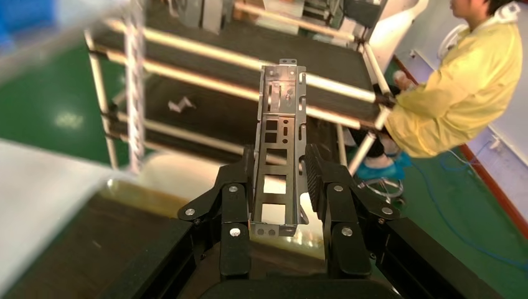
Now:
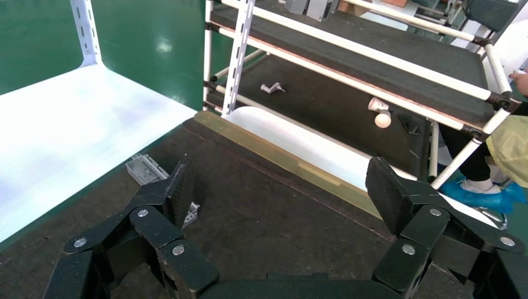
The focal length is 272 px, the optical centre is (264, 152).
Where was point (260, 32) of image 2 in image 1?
[156, 53]
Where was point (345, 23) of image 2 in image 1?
[243, 33]
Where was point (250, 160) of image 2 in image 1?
hidden
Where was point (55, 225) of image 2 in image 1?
out of view
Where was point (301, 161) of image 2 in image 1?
hidden
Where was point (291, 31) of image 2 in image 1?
[189, 51]
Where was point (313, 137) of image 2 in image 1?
hidden
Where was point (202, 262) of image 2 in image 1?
on the gripper
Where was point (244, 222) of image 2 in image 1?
out of view
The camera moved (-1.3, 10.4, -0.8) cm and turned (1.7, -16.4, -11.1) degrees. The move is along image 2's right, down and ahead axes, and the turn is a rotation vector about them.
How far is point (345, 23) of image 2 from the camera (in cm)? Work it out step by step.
Match in image 1: (243, 33)
Lens distortion: small
Corrected for the turn = (243, 33) rotated by (-1.7, 16.4, 11.1) degrees = (344, 45)
Parallax in y = 45 - 23 = 22 px
Pixels from centre = 45 - 152 = -107 px
Depth = (focal length * move down - pixels from centre * move ahead) / parallax = (272 * 10.4 - (-107) * (-0.8)) / 22 = (2828.8 - 85.6) / 22 = 2743.2 / 22 = 124.7 cm
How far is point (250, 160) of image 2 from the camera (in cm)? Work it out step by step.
Match in image 1: hidden, so can't triangulate
Estimated depth ≈ 45.3 cm
